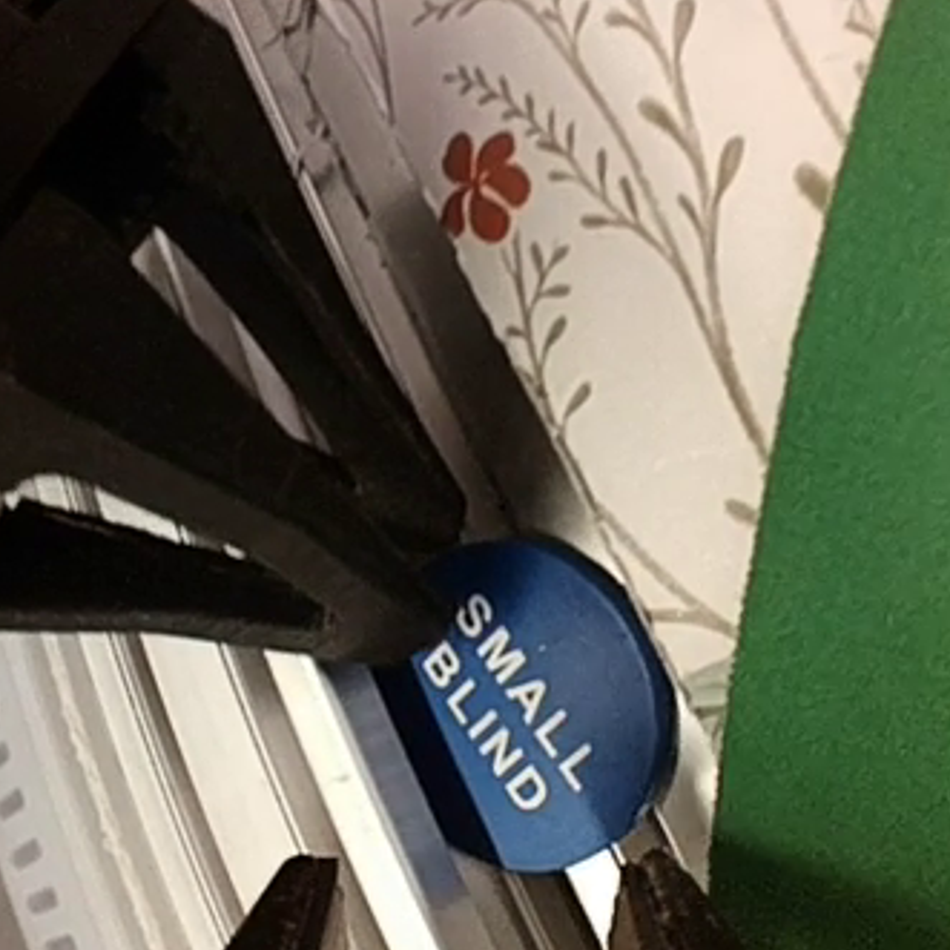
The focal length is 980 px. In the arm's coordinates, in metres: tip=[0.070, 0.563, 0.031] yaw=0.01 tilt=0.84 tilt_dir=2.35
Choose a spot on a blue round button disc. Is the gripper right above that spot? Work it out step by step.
Blue round button disc: at (538, 713)
Where the gripper would land: (623, 818)
Error right in the picture: about -0.012 m
Error up in the picture: about 0.013 m
Picture right, in the arm's axes = (cos(yaw), sin(yaw)) = (cos(0.01), sin(0.01)) = (1.000, 0.010)
Picture up, in the arm's axes = (-sin(yaw), cos(yaw)) = (-0.010, 1.000)
Move = error right * picture right + error up * picture up = -0.012 * (1.000, 0.010) + 0.013 * (-0.010, 1.000) = (-0.012, 0.013) m
Target = tip + move = (0.070, 0.563) + (-0.012, 0.013) = (0.058, 0.576) m
Length of the move = sqrt((-0.012)^2 + 0.013^2) = 0.018 m
Lined up (within 0.02 m)? 0.018 < 0.02, so yes
